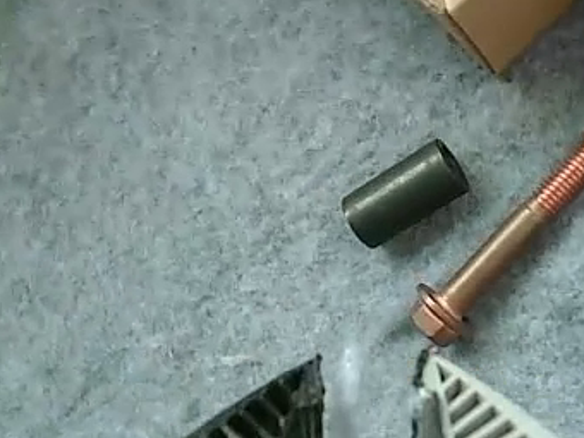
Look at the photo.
What's the camera's distance to pixel 361,138?
0.244 m
What's the depth to the lone bolt located at 512,236?
0.209 m
Would pixel 43,328 be farther from the viewpoint than pixel 351,227? Write 1 for yes and 0 for no.
1
